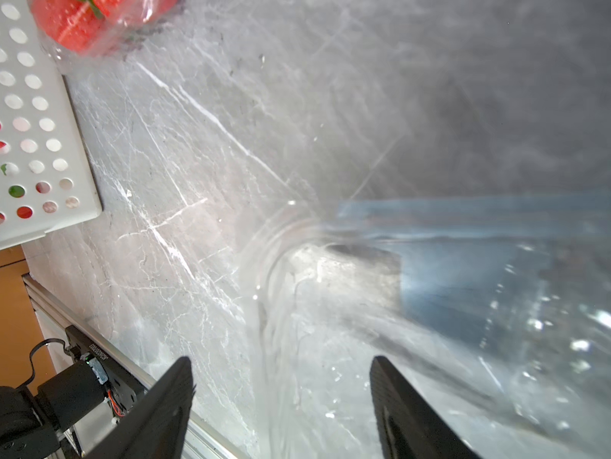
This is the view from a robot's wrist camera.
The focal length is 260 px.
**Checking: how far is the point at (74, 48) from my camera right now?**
12.7 centimeters

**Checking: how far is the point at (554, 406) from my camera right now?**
10.0 centimeters

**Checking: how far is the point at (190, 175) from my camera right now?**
15.4 centimeters

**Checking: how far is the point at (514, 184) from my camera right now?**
8.7 centimeters

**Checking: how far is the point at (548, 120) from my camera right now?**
7.9 centimeters

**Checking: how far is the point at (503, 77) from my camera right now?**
8.1 centimeters

